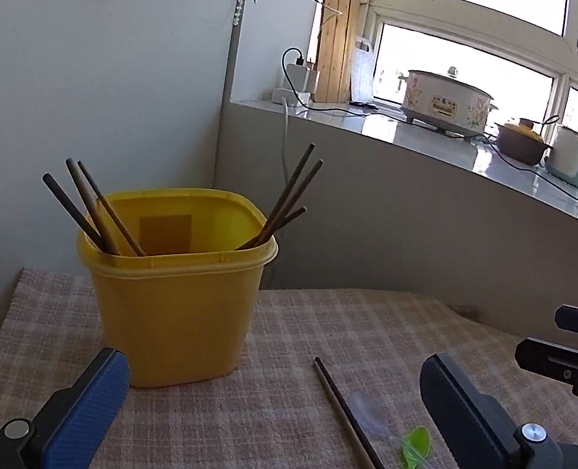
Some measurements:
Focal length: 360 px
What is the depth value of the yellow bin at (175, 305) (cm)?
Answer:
about 23.6 cm
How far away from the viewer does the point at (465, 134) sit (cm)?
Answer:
about 87.8 cm
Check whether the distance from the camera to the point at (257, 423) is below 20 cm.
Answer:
no
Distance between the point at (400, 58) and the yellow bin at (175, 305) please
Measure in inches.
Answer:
about 47.9 in
